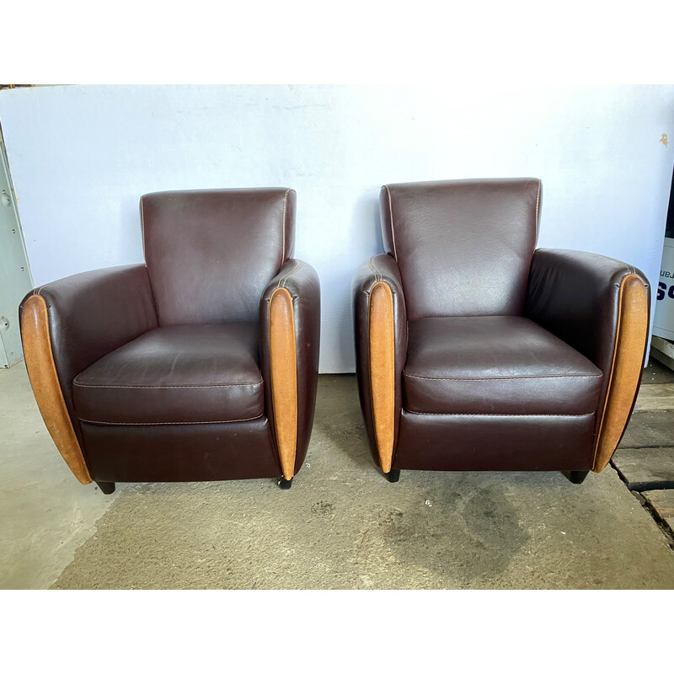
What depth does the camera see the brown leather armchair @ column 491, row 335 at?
5.5 ft.
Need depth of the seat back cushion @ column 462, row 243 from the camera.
6.5 ft.
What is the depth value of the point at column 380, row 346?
5.0 ft.
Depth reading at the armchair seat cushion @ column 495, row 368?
5.0 ft.
